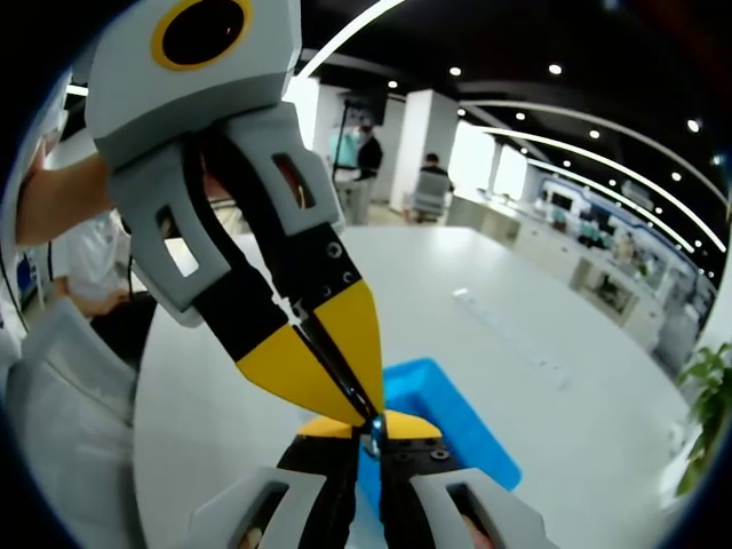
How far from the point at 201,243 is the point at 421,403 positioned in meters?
0.267

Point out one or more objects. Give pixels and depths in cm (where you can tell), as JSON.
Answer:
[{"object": "tiny bright ring", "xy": [375, 434]}, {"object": "thin dark metal tweezers", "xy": [326, 348], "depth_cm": 8.2}]

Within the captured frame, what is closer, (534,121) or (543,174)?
(534,121)

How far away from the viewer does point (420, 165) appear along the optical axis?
3028mm

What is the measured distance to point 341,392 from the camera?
0.255 ft

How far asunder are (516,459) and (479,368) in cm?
15.2

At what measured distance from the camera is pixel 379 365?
0.083 meters

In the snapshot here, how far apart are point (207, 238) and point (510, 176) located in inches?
227.81

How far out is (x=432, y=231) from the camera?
0.895 m

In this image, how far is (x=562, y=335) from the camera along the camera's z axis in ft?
1.367

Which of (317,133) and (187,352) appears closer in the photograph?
(187,352)

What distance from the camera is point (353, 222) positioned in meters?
2.255

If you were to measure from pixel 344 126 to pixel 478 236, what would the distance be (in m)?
1.336

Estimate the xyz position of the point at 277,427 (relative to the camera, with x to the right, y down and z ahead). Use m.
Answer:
(-0.095, 0.142, 0.207)

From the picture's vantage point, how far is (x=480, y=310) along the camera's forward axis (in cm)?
45.7

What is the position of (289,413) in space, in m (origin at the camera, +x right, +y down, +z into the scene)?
(-0.085, 0.133, 0.225)

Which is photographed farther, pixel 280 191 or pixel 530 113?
pixel 530 113

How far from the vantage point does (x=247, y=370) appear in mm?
64
